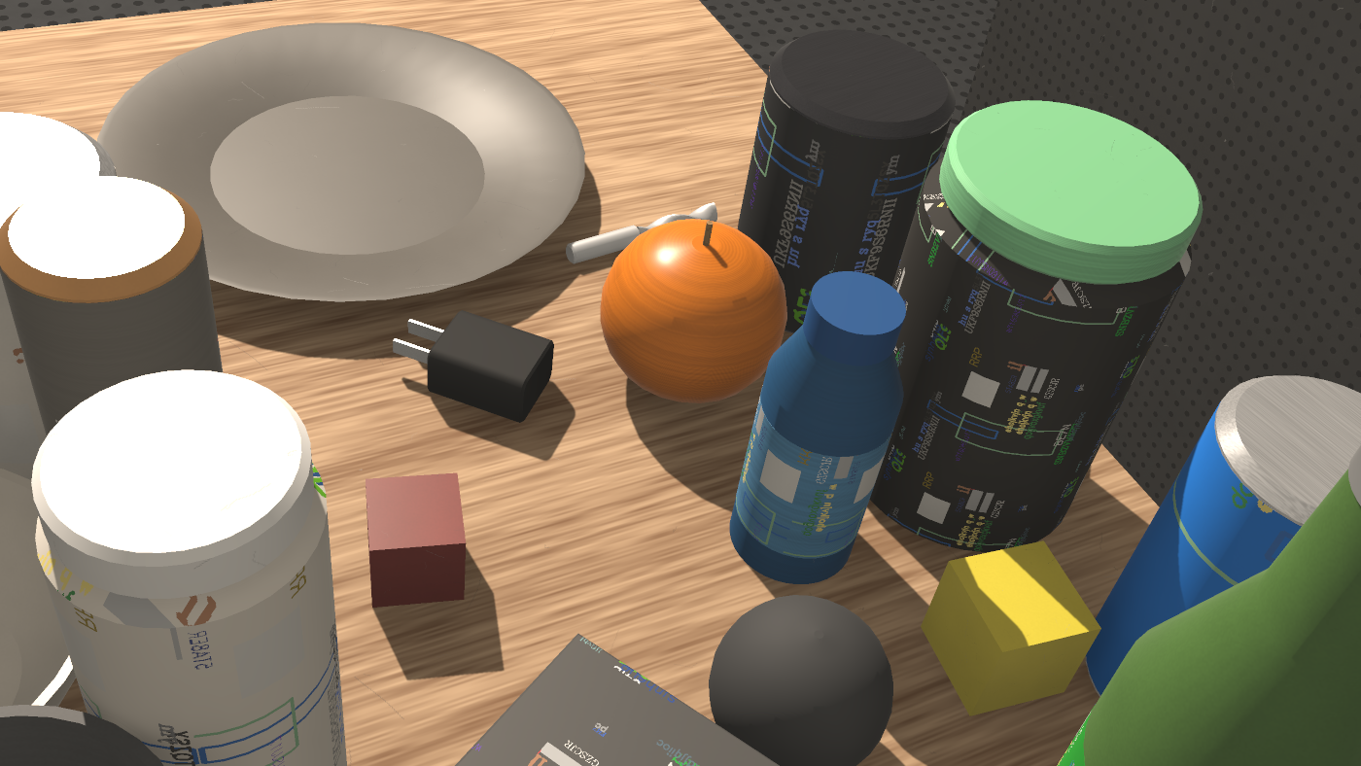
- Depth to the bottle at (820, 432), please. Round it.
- about 43 cm
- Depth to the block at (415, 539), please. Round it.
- about 44 cm
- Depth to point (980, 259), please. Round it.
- about 42 cm
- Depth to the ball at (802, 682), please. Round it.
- about 39 cm
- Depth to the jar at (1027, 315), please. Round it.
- about 42 cm
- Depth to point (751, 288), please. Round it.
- about 50 cm
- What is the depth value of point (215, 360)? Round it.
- about 41 cm
